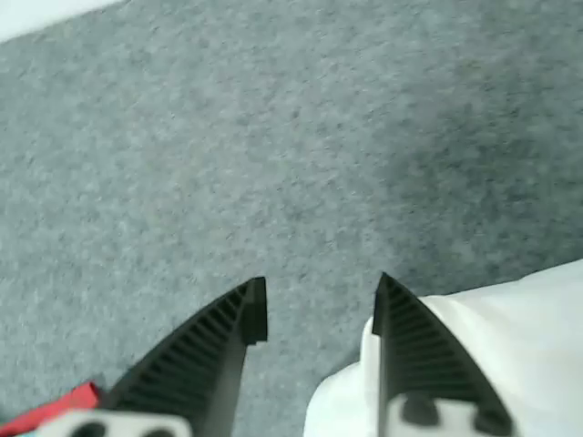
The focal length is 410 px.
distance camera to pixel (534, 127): 21.9 cm.
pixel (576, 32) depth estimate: 21.9 cm.
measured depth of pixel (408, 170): 23.6 cm.
